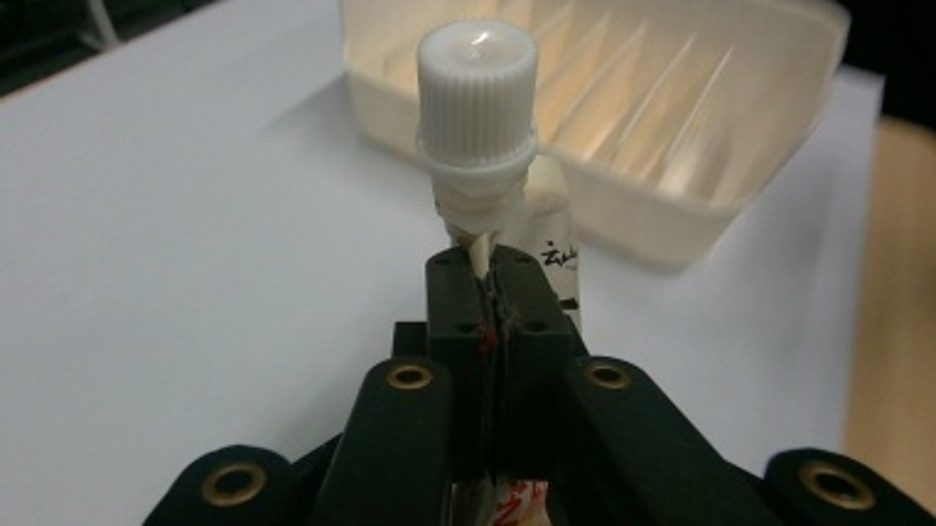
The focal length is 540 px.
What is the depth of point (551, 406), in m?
0.079
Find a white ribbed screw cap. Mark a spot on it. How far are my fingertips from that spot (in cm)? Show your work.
Where the fingertips would meet: pixel (473, 311), depth ≈ 11.4 cm
White ribbed screw cap: pixel (475, 55), depth ≈ 7.0 cm
Ahead = object depth - fingertip depth = 7.0 - 11.4 = -4.4 cm
Right of the fingertips ≈ -0.3 cm
Down from the fingertips ≈ -3.6 cm
Total distance = √(ahead² + right² + down²) = √((-4.4)² + (-0.3)² + (-3.6)²) = 5.7 cm
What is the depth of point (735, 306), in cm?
25.9
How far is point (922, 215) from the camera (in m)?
0.328
